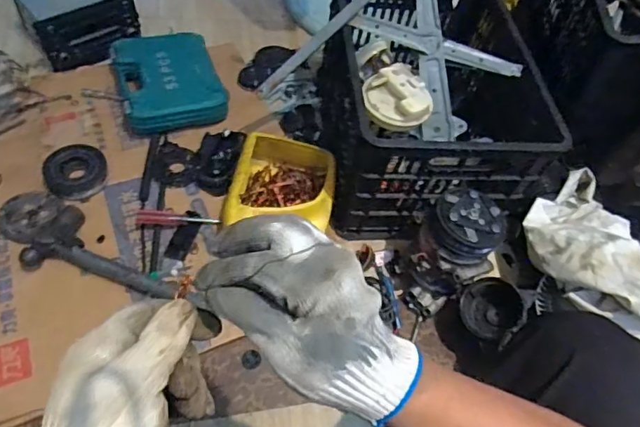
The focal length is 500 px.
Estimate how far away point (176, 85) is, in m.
1.004
